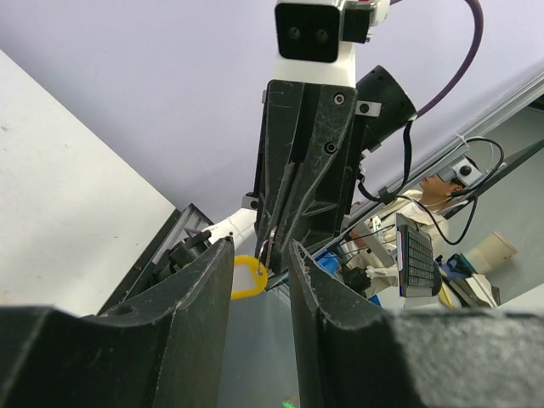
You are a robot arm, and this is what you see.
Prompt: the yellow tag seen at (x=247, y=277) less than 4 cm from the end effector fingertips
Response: yep

